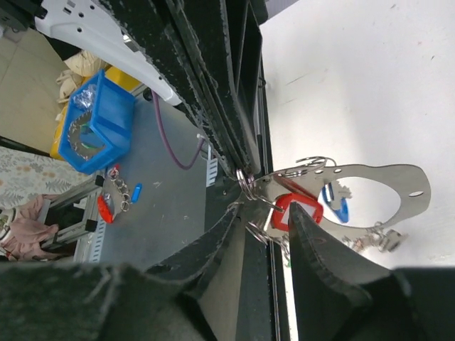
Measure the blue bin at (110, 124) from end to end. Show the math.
True span ≈ 25.9 cm
Edges: (88, 174), (108, 80)
Span in pixels = sqrt((108 - 88)^2 + (174 - 80)^2) = 96 px
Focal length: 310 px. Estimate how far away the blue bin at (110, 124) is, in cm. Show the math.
Depth = focal length * true span / span in pixels = 310 * 25.9 / 96 = 83.6 cm
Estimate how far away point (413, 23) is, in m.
0.460
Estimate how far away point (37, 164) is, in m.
2.161
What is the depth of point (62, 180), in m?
2.242
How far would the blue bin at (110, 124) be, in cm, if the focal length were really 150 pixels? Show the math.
Depth = focal length * true span / span in pixels = 150 * 25.9 / 96 = 40.5 cm
